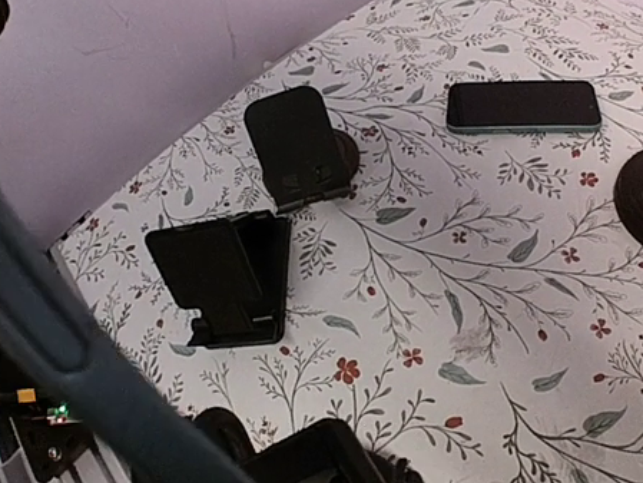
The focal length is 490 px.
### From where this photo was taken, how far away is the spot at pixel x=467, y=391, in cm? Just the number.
29.6

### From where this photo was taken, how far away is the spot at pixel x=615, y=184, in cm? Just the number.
34.8

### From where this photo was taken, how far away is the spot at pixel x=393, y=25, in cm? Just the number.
56.9

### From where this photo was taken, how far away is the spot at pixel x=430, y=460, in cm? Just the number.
27.8

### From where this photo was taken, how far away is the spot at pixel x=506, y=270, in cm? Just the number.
33.9

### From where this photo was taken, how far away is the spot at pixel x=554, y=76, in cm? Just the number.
44.0

